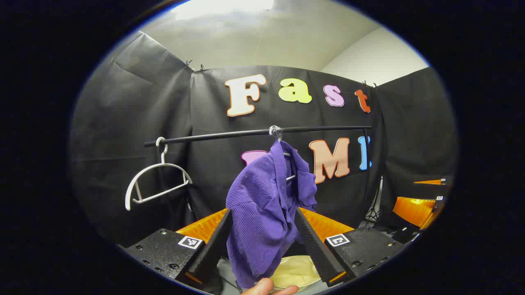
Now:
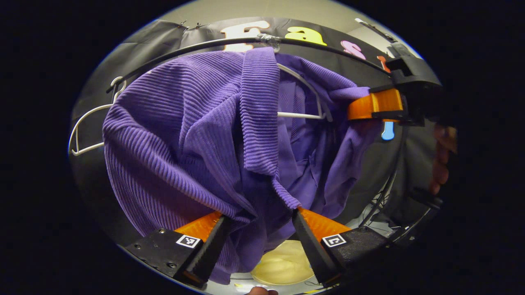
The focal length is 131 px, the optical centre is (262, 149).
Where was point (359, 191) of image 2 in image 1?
[347, 213]
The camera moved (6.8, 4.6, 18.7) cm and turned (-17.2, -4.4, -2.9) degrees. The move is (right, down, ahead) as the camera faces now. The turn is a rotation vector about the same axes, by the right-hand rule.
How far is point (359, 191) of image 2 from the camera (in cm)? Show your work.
Match in image 1: (347, 213)
Lens distortion: too large to triangulate
Depth ≈ 60.7 cm
